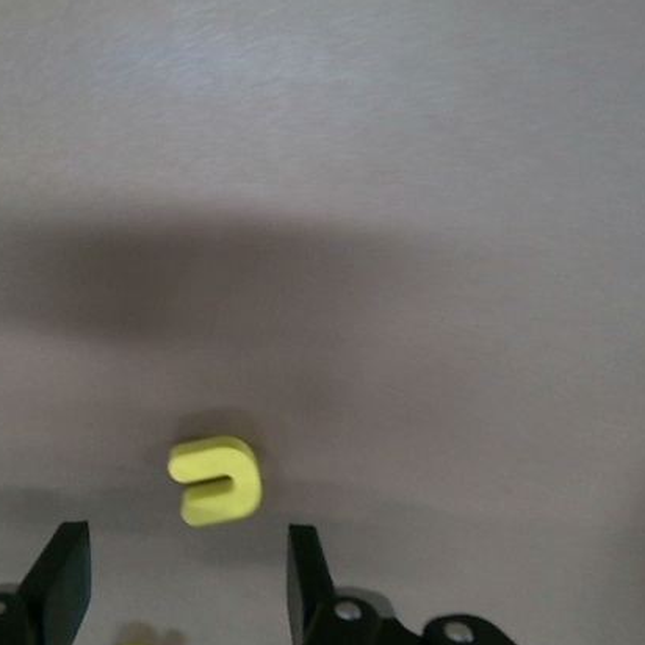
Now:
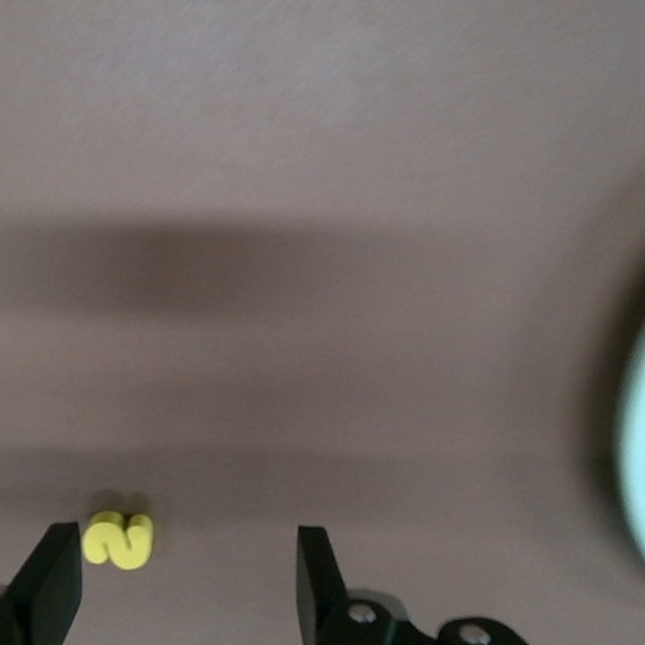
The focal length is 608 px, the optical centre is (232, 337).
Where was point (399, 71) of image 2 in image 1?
[545, 208]
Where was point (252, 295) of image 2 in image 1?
[340, 431]
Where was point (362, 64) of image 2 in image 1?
[504, 196]
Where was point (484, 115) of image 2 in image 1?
[631, 267]
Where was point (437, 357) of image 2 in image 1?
[534, 520]
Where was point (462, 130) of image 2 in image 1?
[603, 281]
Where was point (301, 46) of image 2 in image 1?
[439, 167]
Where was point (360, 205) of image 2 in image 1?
[477, 348]
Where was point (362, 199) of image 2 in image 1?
[480, 342]
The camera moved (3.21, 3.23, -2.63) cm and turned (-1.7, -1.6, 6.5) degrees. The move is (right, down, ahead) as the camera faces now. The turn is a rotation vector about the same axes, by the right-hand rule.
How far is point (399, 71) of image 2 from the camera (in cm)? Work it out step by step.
In image 1: (545, 208)
Lens distortion: small
With the camera's turn undone = (545, 208) rotated by (1.7, 1.6, -6.5) degrees = (551, 151)
Disparity in x = 551 - 399 = 152 px
Pixels from centre = 551 - 232 = 319 px
Depth = (focal length * move right - pixels from centre * move ahead) / disparity = (608 * 3.21 - 319 * (-2.63)) / 152 = (1951.68 - (-838.97)) / 152 = 2790.65 / 152 = 18.4 cm
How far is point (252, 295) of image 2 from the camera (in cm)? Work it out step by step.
In image 1: (340, 431)
Lens distortion: small
With the camera's turn undone = (340, 431) rotated by (1.7, 1.6, -6.5) degrees = (366, 399)
Disparity in x = 366 - 252 = 114 px
Pixels from centre = 366 - 232 = 134 px
Depth = (focal length * move right - pixels from centre * move ahead) / disparity = (608 * 3.21 - 134 * (-2.63)) / 114 = (1951.68 - (-352.42)) / 114 = 2304.1 / 114 = 20.2 cm
